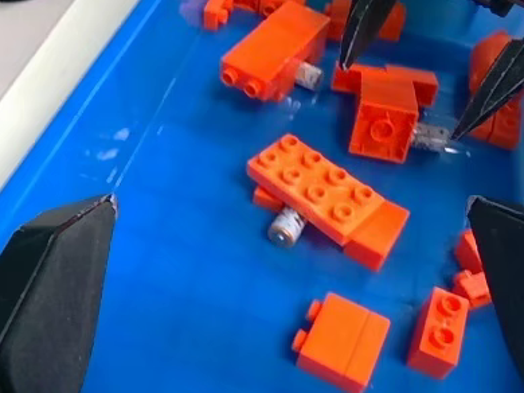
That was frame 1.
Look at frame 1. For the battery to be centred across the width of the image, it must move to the left.
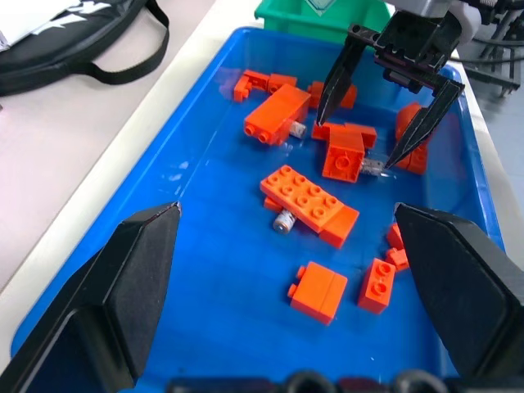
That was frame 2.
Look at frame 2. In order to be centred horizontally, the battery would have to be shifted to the left.
